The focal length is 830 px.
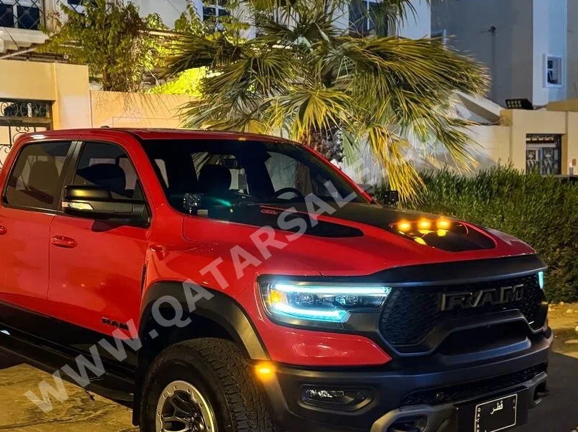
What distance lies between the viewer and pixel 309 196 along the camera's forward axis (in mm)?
5320

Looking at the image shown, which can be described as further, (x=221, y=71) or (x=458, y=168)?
(x=458, y=168)

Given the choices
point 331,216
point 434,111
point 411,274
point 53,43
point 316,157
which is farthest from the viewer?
point 53,43

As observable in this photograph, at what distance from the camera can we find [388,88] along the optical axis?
863 cm

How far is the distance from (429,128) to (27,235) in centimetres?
487

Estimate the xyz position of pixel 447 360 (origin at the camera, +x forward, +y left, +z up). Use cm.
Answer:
(380, -72, -66)

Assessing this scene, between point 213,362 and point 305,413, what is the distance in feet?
1.70

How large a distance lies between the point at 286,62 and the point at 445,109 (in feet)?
5.78

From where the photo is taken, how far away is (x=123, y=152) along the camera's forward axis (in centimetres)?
498

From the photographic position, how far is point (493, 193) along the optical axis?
10.0 m

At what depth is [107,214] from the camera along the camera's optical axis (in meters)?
4.68

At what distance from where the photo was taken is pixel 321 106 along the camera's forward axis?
8.28 m

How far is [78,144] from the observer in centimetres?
530

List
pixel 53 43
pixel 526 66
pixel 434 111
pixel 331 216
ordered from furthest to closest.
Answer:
1. pixel 526 66
2. pixel 53 43
3. pixel 434 111
4. pixel 331 216

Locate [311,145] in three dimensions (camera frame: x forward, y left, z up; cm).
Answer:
(927, -24, 78)

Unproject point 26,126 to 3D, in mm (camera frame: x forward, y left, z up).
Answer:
(9027, 2872, 976)

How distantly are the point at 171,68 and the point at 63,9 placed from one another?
382 cm

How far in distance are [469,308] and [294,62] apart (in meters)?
5.47

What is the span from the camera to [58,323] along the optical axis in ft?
16.6

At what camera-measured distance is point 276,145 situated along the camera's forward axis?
18.4 ft

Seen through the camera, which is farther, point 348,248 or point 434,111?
point 434,111

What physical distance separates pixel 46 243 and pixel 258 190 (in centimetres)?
136

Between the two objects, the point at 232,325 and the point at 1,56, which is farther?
the point at 1,56
